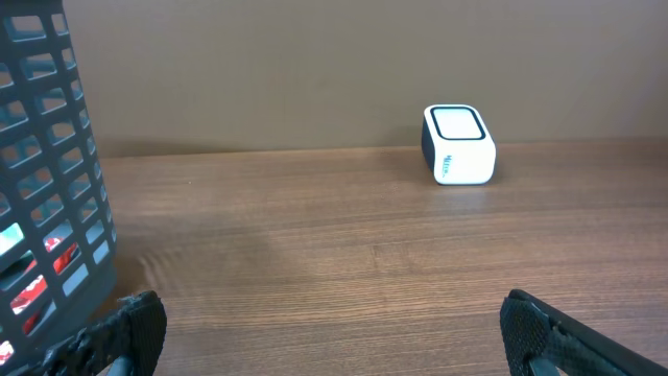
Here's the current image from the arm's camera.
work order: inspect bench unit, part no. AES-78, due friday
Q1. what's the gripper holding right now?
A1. nothing, it's empty

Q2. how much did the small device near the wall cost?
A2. can't tell from the photo

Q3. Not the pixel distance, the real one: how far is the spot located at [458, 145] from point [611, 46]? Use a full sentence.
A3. The spot located at [458, 145] and point [611, 46] sit about 357 millimeters from each other.

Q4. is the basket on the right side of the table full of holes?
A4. the basket with holes is actually on the left side, not the right.

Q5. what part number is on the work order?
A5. the part number is AES-78.

